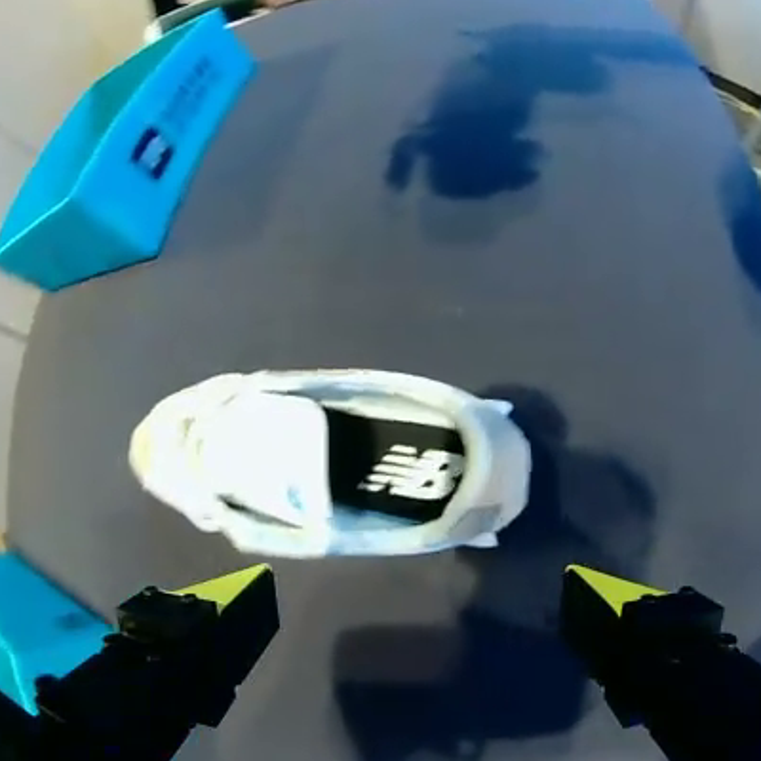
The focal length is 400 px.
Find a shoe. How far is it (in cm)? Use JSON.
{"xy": [299, 463], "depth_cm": 17.8}
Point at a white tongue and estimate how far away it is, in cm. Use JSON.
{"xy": [265, 440], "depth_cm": 18.3}
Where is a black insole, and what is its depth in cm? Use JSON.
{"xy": [392, 467], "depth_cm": 22.9}
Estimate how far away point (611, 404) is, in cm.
25.4
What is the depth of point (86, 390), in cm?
34.4
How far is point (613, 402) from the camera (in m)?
0.253
